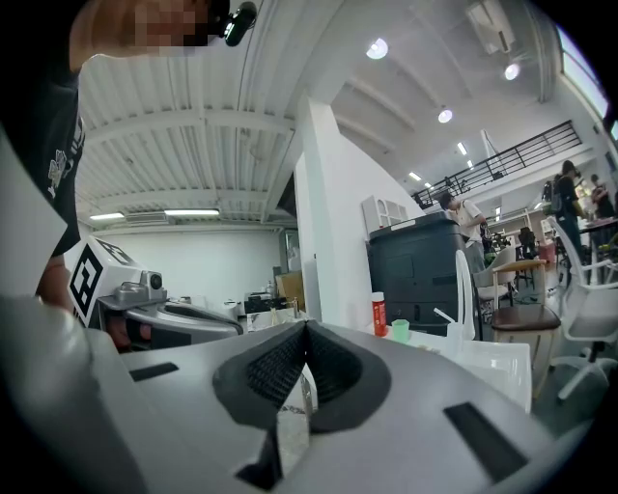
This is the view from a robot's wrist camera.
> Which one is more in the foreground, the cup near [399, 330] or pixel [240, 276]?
The closer one is the cup near [399, 330].
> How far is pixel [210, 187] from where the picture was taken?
About 2.40 metres.
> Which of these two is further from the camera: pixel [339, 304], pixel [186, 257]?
It's pixel [186, 257].
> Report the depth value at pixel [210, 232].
Roughly 3.58 metres.
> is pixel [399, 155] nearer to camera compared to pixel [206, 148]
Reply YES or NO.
NO
